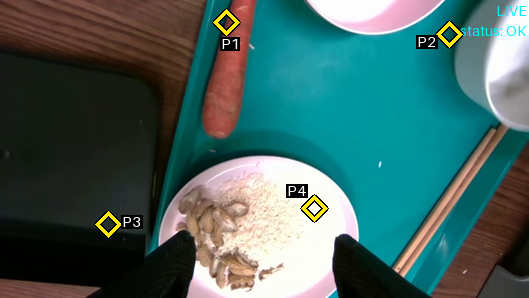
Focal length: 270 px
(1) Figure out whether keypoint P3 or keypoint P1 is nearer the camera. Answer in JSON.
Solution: {"answer": "keypoint P1"}
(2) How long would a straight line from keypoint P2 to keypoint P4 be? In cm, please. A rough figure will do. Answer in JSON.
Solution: {"answer_cm": 19}
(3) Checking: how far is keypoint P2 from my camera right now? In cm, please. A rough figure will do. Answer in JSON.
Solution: {"answer_cm": 22}
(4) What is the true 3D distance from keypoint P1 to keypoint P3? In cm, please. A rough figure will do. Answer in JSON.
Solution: {"answer_cm": 21}
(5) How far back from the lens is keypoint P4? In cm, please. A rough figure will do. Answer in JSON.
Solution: {"answer_cm": 26}
